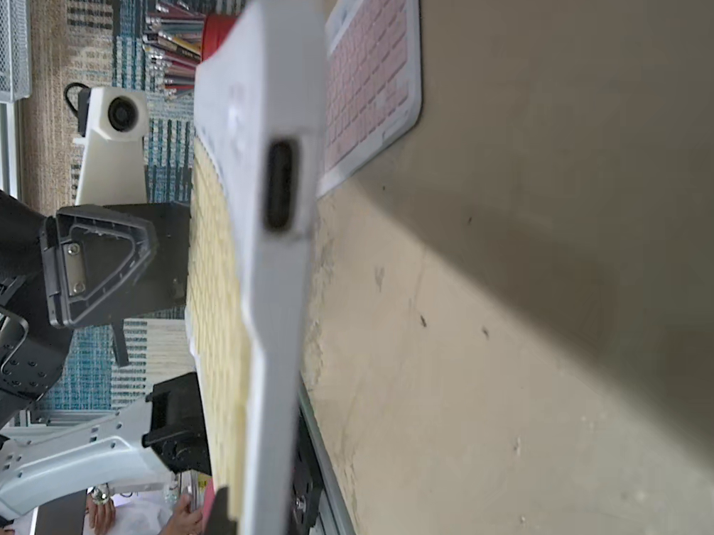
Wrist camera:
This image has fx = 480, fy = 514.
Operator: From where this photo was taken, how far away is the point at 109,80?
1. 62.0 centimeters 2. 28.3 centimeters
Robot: 1
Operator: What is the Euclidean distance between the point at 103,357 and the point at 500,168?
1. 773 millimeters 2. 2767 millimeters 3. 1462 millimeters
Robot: 1
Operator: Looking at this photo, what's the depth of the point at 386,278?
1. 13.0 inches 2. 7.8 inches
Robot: 1
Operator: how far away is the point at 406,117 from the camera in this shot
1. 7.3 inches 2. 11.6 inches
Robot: 2
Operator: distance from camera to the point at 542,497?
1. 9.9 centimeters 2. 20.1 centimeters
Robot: 2
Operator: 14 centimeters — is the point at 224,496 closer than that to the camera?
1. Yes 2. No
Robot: 1
